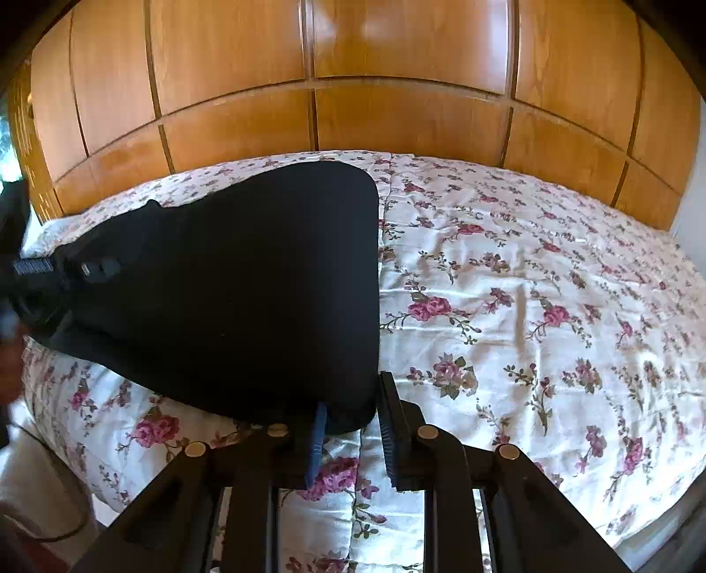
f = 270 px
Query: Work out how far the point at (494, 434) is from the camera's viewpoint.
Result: 109 millimetres
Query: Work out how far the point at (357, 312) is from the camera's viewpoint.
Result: 121 millimetres
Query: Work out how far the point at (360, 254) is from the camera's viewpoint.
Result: 141 millimetres
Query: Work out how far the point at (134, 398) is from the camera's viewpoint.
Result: 121 millimetres
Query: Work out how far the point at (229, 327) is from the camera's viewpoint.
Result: 110 millimetres
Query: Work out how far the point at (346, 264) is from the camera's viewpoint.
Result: 131 millimetres
